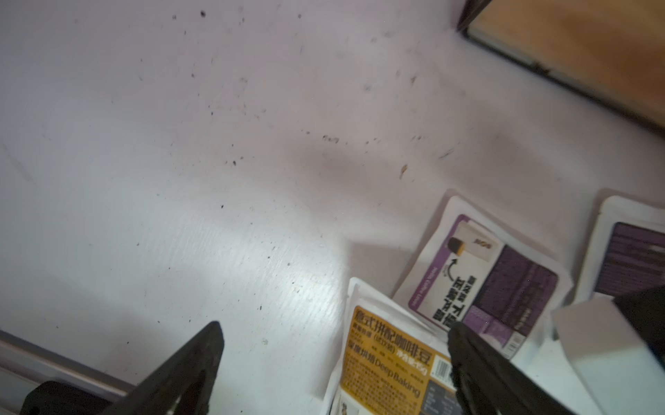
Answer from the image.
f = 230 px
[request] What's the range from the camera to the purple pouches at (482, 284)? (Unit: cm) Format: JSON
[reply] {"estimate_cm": 17.8}
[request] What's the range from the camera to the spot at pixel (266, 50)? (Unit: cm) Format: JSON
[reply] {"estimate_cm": 16.5}
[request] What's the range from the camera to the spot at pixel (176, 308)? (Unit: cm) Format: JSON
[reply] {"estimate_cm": 17.8}
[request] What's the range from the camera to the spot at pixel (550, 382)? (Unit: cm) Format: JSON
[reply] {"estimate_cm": 20.3}
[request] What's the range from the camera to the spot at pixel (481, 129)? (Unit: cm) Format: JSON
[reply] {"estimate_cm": 17.9}
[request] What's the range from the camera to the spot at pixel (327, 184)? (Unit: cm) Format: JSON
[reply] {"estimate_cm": 17.6}
